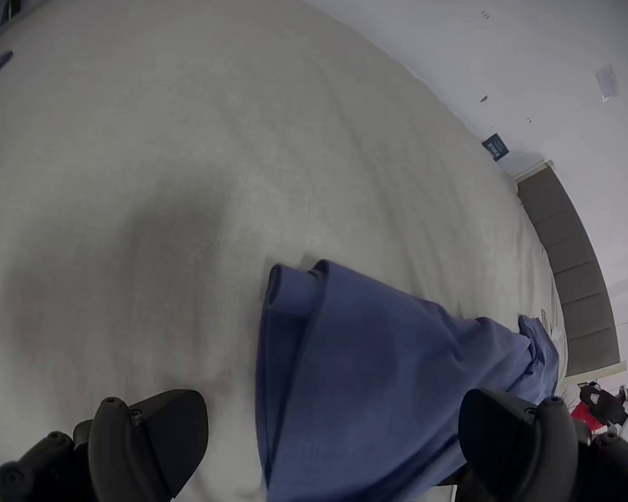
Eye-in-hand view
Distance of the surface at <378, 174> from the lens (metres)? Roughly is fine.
It's 0.17 m away.

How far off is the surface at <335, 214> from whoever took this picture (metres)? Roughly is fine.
0.14 m, roughly.

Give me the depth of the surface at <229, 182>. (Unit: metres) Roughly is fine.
That's 0.11 m.

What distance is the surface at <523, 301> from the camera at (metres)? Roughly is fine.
0.29 m or so.

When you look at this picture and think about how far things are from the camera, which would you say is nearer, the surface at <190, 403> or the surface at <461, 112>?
The surface at <190, 403> is nearer.

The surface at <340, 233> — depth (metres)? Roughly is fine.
Depth: 0.13 m.

